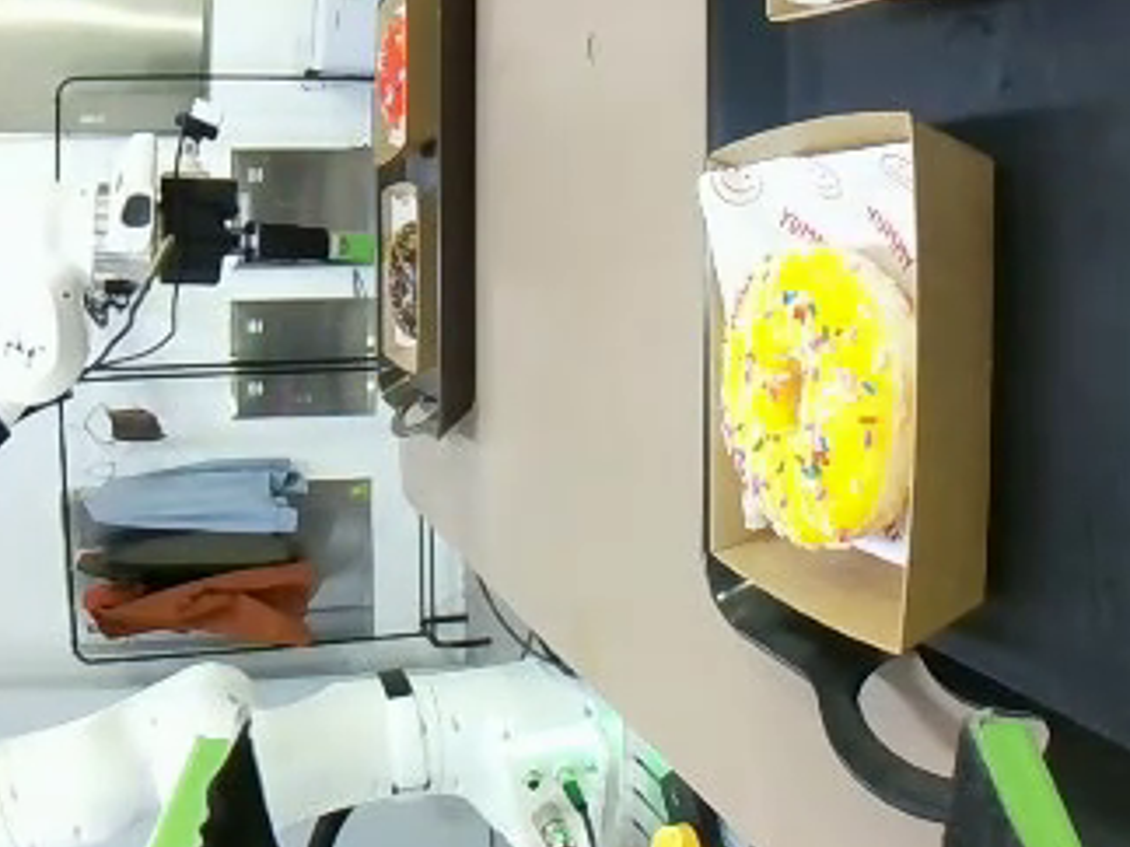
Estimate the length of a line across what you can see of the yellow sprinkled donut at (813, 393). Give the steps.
True span ≈ 8.5 cm
Edge pixels: (818, 250), (818, 547)
Apparent span = 547 − 250 = 297 px
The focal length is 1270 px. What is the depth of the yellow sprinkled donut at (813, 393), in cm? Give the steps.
Depth = focal length × true span ÷ apparent span = 1270 × 8.5 ÷ 297 = 36.3 cm
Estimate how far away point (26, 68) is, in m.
3.880
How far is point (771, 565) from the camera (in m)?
0.392
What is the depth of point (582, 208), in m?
0.678
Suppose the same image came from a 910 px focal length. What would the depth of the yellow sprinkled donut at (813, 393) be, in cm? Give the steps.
Depth = focal length × true span ÷ apparent span = 910 × 8.5 ÷ 297 = 26.0 cm
